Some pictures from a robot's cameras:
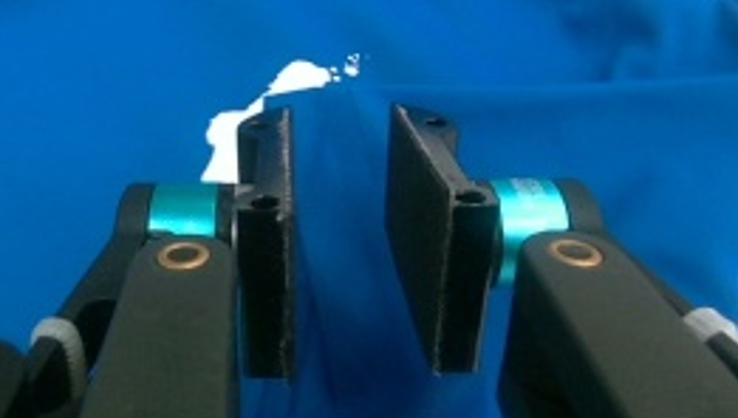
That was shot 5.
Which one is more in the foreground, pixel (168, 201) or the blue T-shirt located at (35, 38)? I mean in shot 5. pixel (168, 201)
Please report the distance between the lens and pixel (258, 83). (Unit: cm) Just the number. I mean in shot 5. 14.6
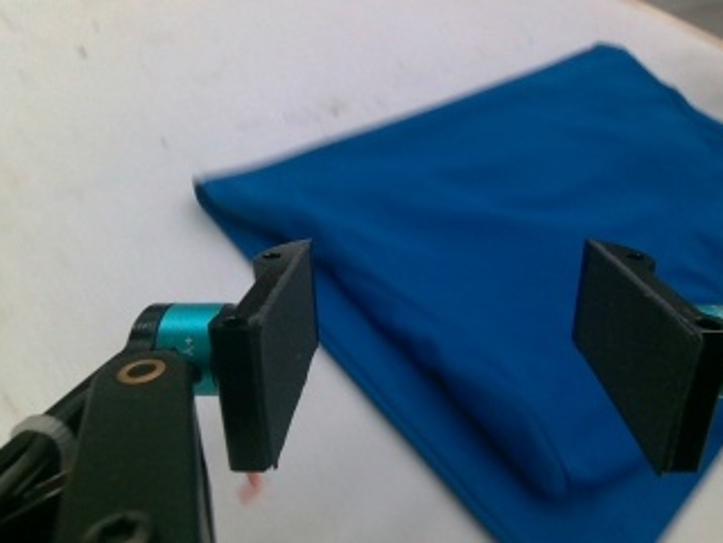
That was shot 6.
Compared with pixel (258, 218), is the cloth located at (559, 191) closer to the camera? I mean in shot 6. No
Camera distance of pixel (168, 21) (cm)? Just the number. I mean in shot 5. 15.6
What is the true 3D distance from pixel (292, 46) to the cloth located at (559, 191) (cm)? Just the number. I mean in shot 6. 20.3
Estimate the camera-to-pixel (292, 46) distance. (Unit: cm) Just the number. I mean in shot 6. 33.6
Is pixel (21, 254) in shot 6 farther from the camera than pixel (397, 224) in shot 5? Yes
